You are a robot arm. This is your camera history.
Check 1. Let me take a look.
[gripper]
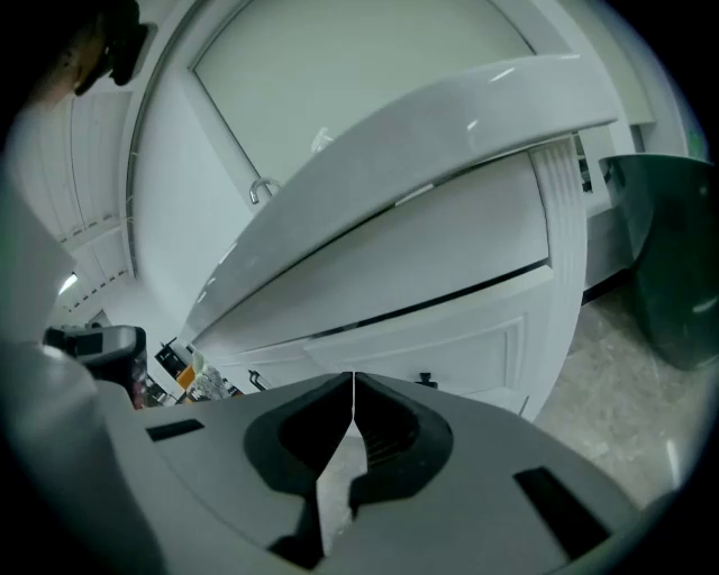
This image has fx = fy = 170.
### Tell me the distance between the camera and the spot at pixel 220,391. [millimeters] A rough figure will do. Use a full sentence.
The distance between the lens and the spot at pixel 220,391 is 721 mm.

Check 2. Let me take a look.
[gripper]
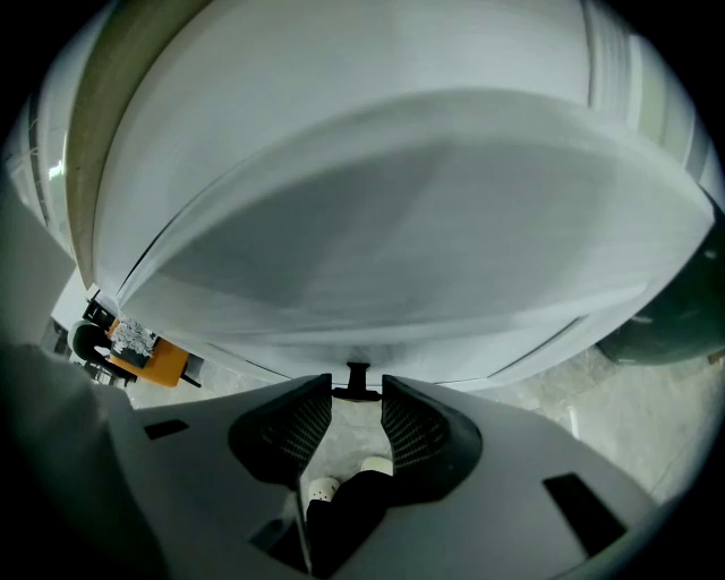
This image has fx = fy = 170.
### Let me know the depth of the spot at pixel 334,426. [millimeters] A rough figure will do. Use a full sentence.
The camera is separated from the spot at pixel 334,426 by 492 mm.

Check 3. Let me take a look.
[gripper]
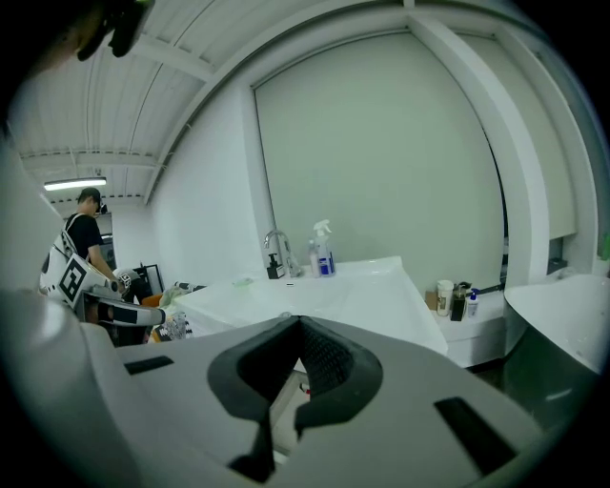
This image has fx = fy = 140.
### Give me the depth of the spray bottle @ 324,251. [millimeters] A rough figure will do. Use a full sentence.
Seen from the camera, the spray bottle @ 324,251 lies at a depth of 606 mm.

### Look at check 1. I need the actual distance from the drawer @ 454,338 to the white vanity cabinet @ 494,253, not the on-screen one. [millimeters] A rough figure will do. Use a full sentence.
The 3D distance between the drawer @ 454,338 and the white vanity cabinet @ 494,253 comes to 92 mm.

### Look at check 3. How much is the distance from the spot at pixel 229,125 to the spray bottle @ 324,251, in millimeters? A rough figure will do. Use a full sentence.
As the crow flies, the spot at pixel 229,125 to the spray bottle @ 324,251 is 1307 mm.

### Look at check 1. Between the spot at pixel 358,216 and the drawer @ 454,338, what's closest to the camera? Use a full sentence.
For the spot at pixel 358,216 versus the drawer @ 454,338, closer to the camera is the spot at pixel 358,216.

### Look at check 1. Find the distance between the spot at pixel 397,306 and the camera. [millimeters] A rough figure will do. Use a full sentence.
In camera coordinates, the spot at pixel 397,306 has a depth of 155 mm.

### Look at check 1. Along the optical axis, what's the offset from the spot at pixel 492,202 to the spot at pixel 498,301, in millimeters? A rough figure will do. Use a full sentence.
Behind the spot at pixel 492,202, at a greater camera distance, sits the spot at pixel 498,301, by 33 mm.

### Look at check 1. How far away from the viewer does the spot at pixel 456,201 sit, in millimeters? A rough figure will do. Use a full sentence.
The estimated depth of the spot at pixel 456,201 from the camera is 97 mm.

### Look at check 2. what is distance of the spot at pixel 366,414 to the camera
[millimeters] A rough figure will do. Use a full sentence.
Measured from the camera, the spot at pixel 366,414 is 493 mm away.

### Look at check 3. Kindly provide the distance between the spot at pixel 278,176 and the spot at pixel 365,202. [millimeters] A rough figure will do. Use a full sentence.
Going straight from the spot at pixel 278,176 to the spot at pixel 365,202 covers 627 mm.

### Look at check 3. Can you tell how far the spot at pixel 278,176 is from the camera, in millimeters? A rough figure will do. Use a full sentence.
The camera is separated from the spot at pixel 278,176 by 980 mm.

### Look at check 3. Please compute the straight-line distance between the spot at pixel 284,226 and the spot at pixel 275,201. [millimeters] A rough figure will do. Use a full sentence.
A string stretched from the spot at pixel 284,226 to the spot at pixel 275,201 would measure 197 mm.

